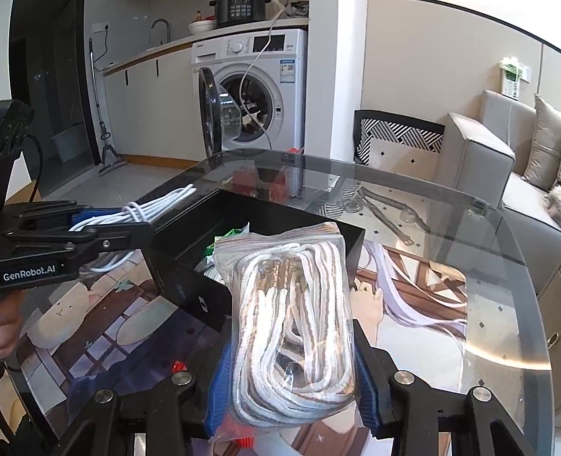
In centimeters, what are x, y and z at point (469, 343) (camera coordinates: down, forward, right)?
(11.1, 20.5, 19.1)

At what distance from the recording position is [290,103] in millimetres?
1112

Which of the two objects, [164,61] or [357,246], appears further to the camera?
[164,61]

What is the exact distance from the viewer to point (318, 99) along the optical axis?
1.08 metres

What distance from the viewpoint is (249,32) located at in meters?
1.00

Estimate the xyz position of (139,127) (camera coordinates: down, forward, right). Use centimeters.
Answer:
(-79.8, 178.9, -108.1)

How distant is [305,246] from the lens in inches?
5.69

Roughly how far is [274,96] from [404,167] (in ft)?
2.98

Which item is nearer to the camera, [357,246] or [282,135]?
[357,246]

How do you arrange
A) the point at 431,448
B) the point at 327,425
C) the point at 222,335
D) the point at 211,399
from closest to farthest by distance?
the point at 431,448
the point at 211,399
the point at 222,335
the point at 327,425

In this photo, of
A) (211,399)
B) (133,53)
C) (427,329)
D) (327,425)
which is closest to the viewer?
(211,399)

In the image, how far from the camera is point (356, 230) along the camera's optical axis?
0.779 ft

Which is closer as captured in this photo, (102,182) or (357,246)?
(357,246)

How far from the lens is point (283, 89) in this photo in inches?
42.71

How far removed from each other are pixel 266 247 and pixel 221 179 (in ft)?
1.36

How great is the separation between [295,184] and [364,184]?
0.485 feet

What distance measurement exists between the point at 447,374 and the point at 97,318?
14.37 inches

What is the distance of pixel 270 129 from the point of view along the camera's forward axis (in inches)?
48.10

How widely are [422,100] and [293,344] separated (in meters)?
1.63

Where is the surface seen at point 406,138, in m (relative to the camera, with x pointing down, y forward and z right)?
(-0.550, 1.428, 0.731)

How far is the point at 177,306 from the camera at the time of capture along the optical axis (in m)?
0.26

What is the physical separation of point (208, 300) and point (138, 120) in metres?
2.06

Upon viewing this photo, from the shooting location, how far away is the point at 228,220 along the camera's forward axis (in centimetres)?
32.3
